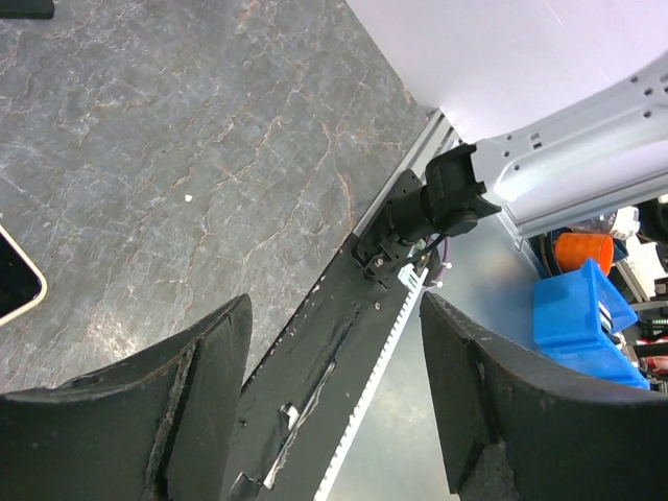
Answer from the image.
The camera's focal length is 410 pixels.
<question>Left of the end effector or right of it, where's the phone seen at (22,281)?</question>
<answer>left</answer>
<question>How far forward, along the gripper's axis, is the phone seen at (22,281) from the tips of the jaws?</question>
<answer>roughly 74 mm</answer>
